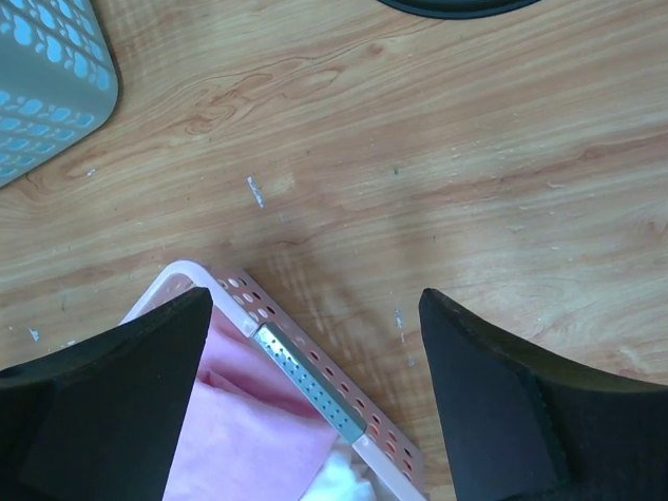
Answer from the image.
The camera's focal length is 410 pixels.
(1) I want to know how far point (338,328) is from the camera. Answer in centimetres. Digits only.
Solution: 30.3
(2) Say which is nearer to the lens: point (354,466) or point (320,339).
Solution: point (354,466)
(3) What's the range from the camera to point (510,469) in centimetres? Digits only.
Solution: 7.9
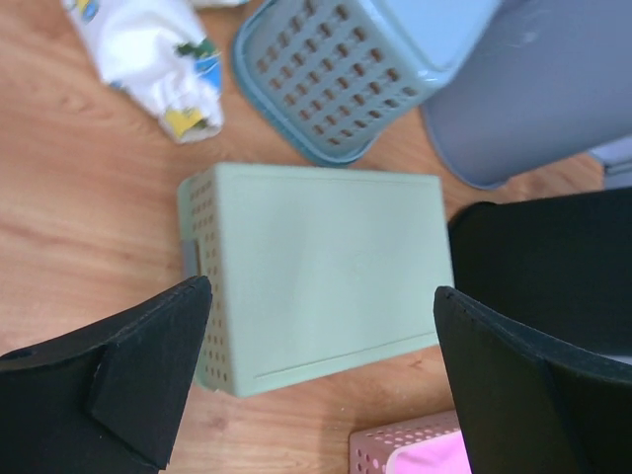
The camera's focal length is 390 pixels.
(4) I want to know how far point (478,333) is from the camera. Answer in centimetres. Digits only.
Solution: 10.5
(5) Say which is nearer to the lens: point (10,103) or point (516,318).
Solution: point (10,103)
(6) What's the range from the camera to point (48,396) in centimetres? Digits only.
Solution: 6.3
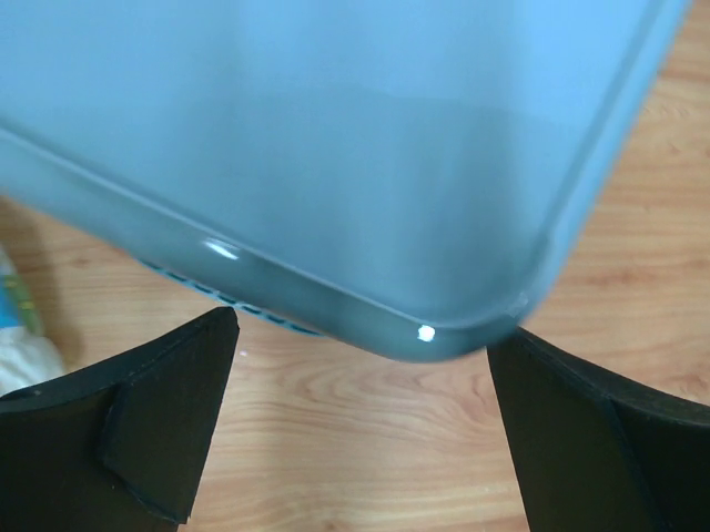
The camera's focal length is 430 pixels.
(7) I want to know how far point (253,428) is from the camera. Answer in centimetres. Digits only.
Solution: 26.3
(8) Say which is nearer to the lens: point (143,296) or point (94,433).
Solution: point (94,433)
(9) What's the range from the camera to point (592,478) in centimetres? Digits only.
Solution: 8.0
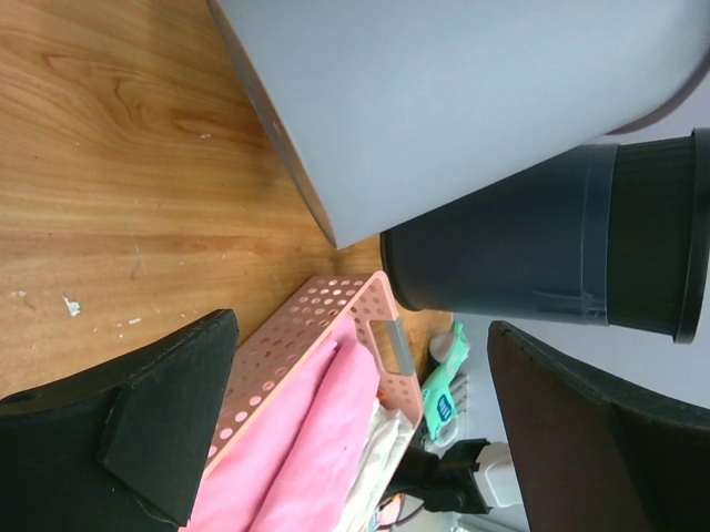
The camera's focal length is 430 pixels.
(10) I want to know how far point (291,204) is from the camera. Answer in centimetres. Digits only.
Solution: 43.0
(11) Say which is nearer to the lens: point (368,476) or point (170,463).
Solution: point (170,463)
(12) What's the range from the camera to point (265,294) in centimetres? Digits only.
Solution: 40.7
